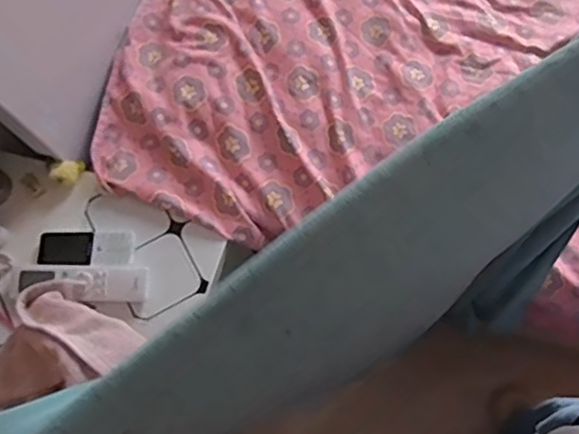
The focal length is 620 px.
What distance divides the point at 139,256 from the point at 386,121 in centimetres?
41.7

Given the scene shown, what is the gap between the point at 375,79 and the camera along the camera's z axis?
3.249ft

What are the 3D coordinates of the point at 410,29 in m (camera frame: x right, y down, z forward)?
(0.199, -0.303, 1.019)

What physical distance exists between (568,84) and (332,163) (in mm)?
536

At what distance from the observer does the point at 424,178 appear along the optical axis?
1.487 feet

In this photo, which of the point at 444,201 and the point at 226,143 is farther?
the point at 226,143

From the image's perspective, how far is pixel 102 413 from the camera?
0.449m

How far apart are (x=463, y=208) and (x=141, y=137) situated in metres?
0.668

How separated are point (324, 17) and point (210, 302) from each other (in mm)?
713

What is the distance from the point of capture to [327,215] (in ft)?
1.460

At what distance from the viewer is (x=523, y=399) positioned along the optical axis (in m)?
1.173

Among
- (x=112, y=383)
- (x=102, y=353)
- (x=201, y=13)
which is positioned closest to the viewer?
(x=112, y=383)

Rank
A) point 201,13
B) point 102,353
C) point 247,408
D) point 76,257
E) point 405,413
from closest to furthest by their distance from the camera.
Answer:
point 247,408 < point 102,353 < point 76,257 < point 201,13 < point 405,413

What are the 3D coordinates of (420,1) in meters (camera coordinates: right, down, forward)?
(0.219, -0.355, 1.037)

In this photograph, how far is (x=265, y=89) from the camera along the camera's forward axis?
99.8 centimetres

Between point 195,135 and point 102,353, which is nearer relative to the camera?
point 102,353

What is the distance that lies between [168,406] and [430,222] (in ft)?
0.779

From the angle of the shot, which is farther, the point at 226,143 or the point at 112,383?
the point at 226,143

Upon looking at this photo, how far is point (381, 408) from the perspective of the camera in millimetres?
1715

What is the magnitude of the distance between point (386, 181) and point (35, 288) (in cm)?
61.5

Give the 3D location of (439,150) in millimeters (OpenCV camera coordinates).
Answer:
(110, -48, 447)

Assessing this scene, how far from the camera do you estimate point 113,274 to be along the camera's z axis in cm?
93.2

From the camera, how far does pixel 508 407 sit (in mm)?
1190
